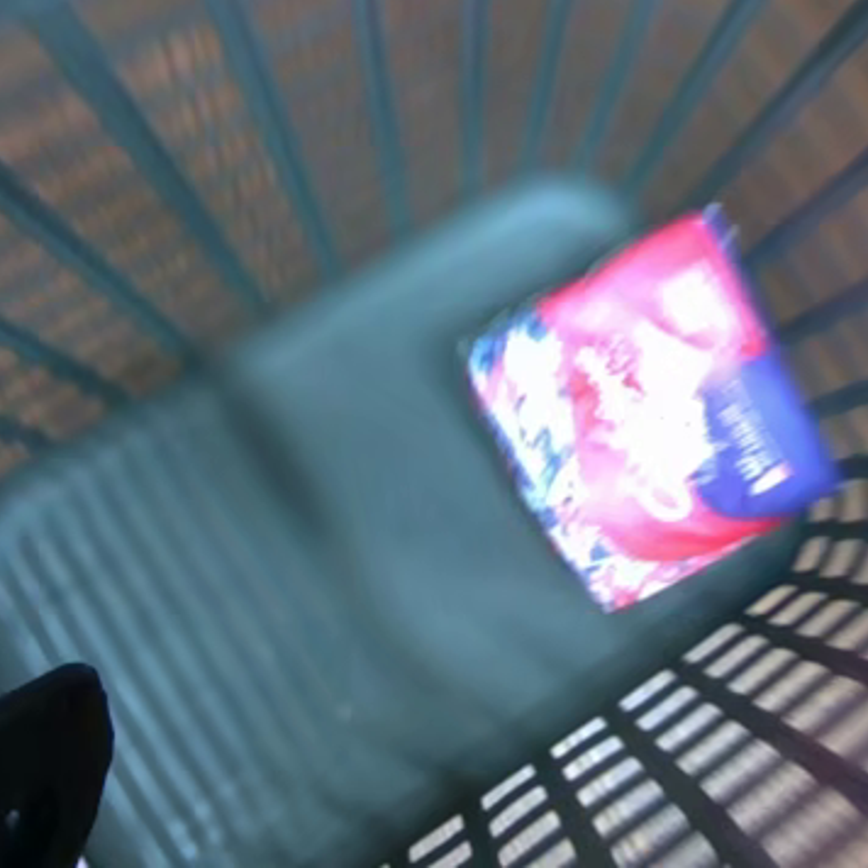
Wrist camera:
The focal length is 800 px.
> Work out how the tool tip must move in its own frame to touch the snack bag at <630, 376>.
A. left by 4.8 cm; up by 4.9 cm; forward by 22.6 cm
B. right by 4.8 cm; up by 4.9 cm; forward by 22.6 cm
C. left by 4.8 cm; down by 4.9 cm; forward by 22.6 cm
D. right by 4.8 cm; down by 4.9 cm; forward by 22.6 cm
D.
